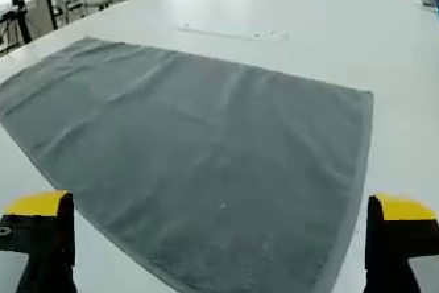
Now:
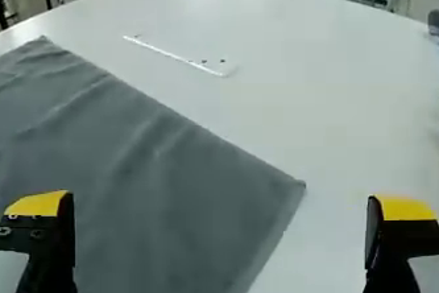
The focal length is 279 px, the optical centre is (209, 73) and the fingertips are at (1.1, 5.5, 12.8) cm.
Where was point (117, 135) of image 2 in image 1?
[214, 86]
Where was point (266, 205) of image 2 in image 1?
[353, 108]
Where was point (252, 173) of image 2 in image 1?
[333, 91]
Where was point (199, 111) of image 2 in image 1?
[273, 64]
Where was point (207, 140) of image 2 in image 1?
[291, 78]
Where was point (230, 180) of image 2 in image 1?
[320, 98]
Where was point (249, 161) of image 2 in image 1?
[327, 85]
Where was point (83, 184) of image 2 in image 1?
[198, 124]
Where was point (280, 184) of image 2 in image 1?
[355, 95]
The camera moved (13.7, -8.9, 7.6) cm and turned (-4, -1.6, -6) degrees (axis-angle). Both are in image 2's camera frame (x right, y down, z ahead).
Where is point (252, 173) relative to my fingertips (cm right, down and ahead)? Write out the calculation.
Same point in image 1: (333, 91)
Lens distortion: too large to triangulate
Depth by eye ≈ 28.9 cm
Right of the camera ≈ 4.7 cm
Down from the camera ≈ 11.0 cm
From the fingertips = (right, down, depth) - fingertips = (4.7, 11.0, 28.9) - (1.1, 5.5, 12.8) = (3.6, 5.5, 16.1) cm
Between the fingers? no
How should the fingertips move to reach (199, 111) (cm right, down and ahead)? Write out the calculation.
Same point in image 1: (273, 64)
Lens distortion: small
Without the rotation = (273, 64) rotated by (4, 1.6, 6) degrees = (283, 52)
Shift in x = 283 - 199 = 84 px
Pixels from centre = 283 - 209 = 74 px
Depth = (focal length · move right - pixels from centre · move ahead) / shift = (279 · 13.7 - 74 · 7.6) / 84 = (3822.3 - 562.4) / 84 = 3259.9 / 84 = 38.8 cm
Right of the camera = (x - centre x) · depth / focal length = (199 - 209) · 38.8 / 279 = -1.4 cm
Down from the camera = (y - centre y) · depth / focal length = (111 - 73) · 38.8 / 279 = 5.3 cm
From the fingertips = (right, down, depth) - fingertips = (-1.4, 5.3, 38.8) - (1.1, 5.5, 12.8) = (-2.5, -0.2, 26.0) cm
Between the fingers? no
